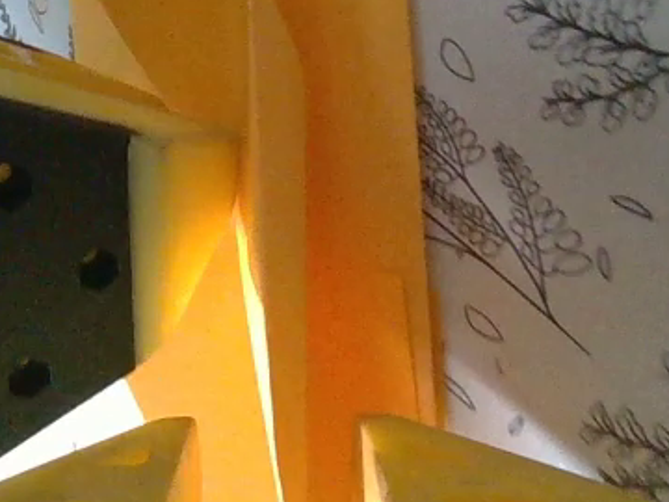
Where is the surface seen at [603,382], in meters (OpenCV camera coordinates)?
(0.034, 0.016, 0.097)

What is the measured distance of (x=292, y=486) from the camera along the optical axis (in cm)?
12.8

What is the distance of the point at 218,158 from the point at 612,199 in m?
0.057

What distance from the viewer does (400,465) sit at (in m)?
0.078

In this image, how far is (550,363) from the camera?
0.330ft

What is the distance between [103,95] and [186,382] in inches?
2.73

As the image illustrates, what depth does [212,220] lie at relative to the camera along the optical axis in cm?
11.6

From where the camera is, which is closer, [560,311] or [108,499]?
[108,499]

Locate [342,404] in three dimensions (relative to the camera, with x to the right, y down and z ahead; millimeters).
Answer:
(1, 25, 125)

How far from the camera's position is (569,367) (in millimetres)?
99

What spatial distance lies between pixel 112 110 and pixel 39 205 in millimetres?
20

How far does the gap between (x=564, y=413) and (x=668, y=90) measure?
4.4cm

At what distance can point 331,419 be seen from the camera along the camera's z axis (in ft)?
0.416

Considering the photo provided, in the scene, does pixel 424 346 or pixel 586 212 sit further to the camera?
pixel 424 346

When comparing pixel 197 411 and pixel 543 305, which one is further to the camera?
pixel 197 411

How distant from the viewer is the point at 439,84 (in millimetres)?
102

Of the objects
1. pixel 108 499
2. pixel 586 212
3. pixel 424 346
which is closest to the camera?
pixel 108 499

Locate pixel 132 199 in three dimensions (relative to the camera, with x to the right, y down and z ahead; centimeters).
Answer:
(-2.7, -0.7, 9.4)

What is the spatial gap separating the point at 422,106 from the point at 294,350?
0.150 ft

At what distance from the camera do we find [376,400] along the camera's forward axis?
0.121 meters

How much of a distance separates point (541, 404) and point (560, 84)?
0.043 metres

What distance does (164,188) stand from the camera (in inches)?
3.80

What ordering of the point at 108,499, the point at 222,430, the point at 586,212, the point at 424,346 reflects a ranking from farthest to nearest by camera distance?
the point at 222,430 > the point at 424,346 > the point at 586,212 > the point at 108,499
